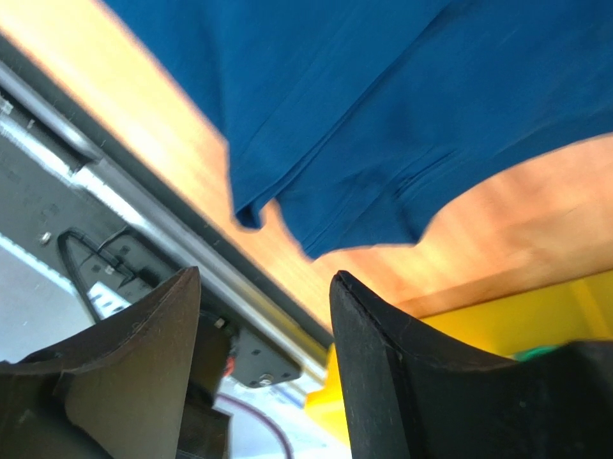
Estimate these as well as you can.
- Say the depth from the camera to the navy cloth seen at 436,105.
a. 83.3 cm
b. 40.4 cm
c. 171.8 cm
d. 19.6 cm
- d. 19.6 cm
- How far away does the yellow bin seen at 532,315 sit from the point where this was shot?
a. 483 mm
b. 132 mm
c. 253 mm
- c. 253 mm
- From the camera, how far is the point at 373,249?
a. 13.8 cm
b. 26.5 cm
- b. 26.5 cm
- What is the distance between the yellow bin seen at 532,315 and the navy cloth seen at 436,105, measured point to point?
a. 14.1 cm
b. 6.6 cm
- a. 14.1 cm
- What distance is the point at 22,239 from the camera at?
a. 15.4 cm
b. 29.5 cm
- b. 29.5 cm
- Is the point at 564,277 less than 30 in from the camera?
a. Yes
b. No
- a. Yes
